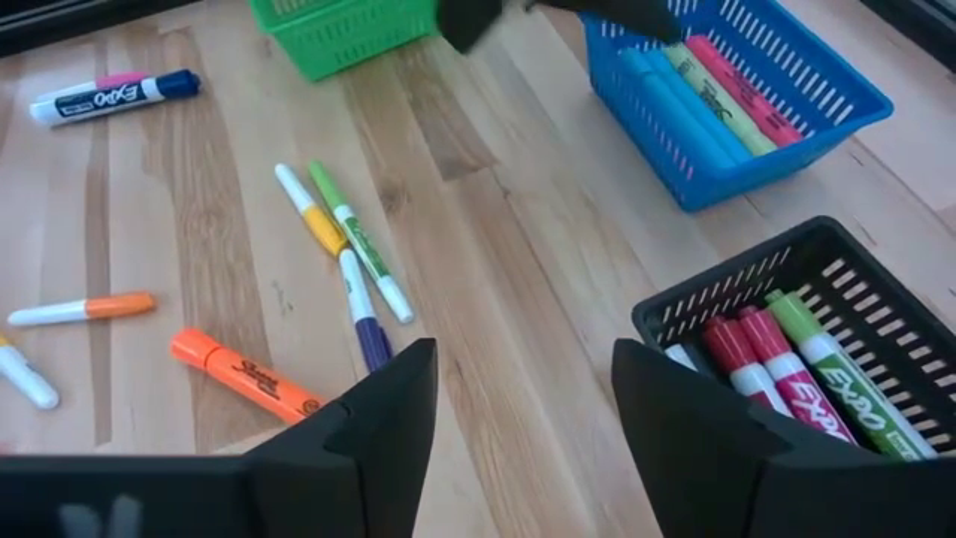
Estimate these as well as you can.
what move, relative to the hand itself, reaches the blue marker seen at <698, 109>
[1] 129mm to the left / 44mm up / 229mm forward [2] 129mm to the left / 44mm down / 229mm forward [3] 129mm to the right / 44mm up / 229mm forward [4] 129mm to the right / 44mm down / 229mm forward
3
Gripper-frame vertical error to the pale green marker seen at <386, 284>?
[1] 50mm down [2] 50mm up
1
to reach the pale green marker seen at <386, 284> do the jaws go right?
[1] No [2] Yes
1
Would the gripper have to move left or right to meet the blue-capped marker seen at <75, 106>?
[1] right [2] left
2
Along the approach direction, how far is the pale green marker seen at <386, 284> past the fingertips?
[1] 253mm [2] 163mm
2
